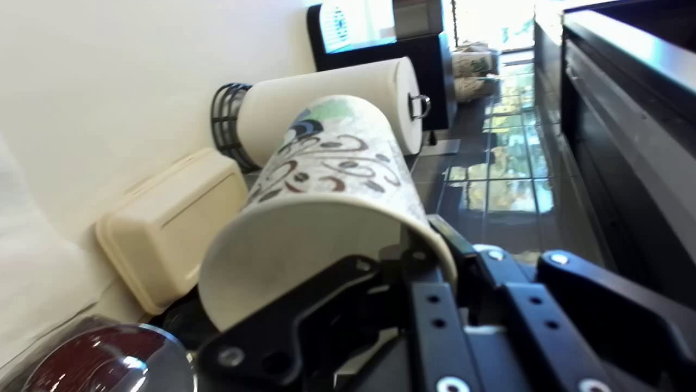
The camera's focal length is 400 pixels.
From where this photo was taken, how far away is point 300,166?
The depth is 138 millimetres.
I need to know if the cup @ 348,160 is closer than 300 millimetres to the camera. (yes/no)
yes
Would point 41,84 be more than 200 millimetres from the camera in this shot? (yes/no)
yes
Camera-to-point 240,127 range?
656 millimetres.
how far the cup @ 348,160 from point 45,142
The distance is about 433 millimetres.
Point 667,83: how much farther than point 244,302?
224 millimetres more distance.
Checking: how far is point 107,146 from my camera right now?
About 489 millimetres from the camera.
